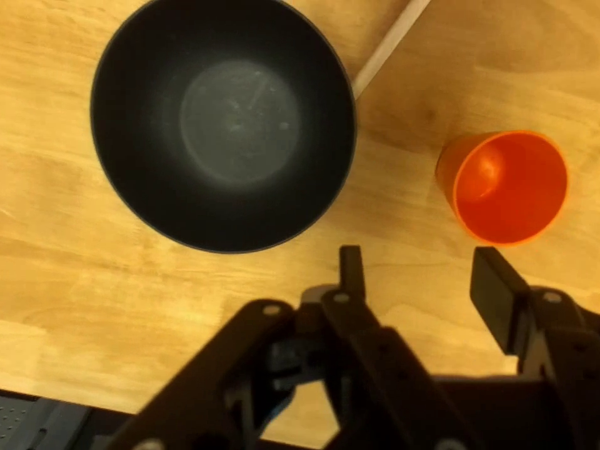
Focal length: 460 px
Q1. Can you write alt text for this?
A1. A robot gripper reaches over a wooden table holding a dark bowl and a bright cup.

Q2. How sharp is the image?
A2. The image is a little soft and grainy, though the main objects are clear.

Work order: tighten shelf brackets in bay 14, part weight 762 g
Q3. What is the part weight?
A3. 762 g

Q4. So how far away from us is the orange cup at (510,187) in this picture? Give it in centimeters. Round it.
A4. 35

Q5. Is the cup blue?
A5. No, it's orange.

